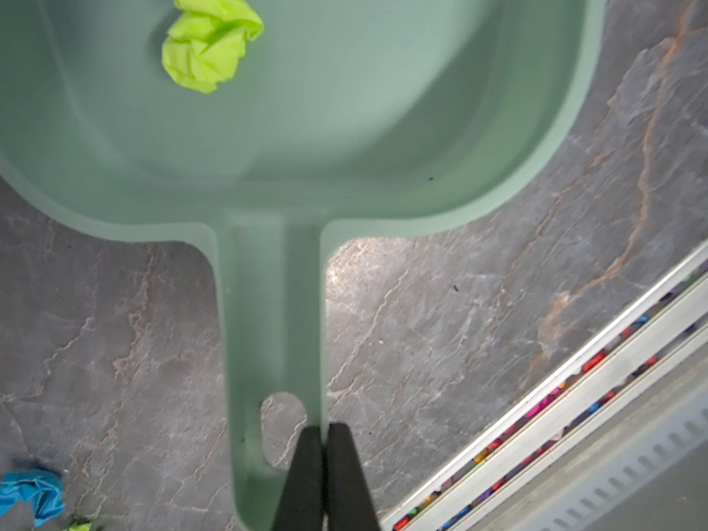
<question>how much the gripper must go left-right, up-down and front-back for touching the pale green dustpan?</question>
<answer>2.6 centimeters right, then 7.8 centimeters up, then 5.2 centimeters forward</answer>
